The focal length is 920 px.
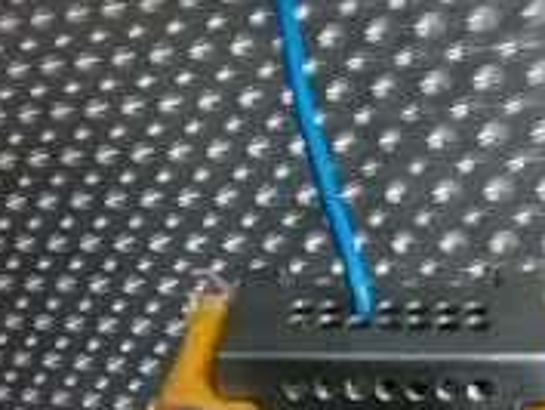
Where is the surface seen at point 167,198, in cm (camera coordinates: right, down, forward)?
(-4.5, -0.2, 41.5)

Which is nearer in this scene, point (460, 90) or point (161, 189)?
point (460, 90)

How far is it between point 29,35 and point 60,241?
0.310 ft

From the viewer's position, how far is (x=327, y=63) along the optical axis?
1.183 feet

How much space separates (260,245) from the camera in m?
0.395

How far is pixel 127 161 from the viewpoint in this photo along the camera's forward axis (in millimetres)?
423

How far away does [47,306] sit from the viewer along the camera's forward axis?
1.544 feet

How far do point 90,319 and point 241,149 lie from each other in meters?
0.127

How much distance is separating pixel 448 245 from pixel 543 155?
5.2 centimetres

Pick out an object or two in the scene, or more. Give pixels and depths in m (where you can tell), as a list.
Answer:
- connector (383, 371): 0.108 m
- blue cable (312, 124)

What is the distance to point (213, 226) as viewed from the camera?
16.01 inches

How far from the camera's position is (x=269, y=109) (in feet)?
1.244

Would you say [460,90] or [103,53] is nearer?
[460,90]

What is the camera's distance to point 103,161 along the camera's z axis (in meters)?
0.431

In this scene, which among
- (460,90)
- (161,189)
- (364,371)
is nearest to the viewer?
(364,371)

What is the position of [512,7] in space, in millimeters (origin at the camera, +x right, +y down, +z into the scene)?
(83, -68, 319)

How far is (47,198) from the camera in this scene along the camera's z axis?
1.493ft

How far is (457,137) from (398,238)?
4.8 cm
